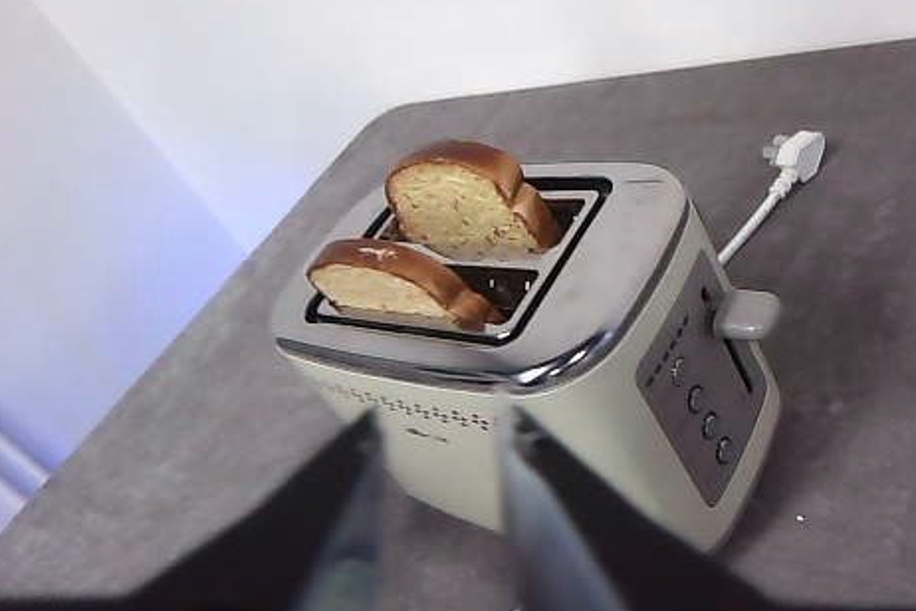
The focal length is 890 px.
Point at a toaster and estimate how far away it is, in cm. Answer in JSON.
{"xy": [625, 338], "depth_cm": 39.6}
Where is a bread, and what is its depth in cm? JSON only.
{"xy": [458, 195], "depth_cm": 49.0}
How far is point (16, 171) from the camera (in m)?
1.448
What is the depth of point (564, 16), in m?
0.929
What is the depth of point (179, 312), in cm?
165.2
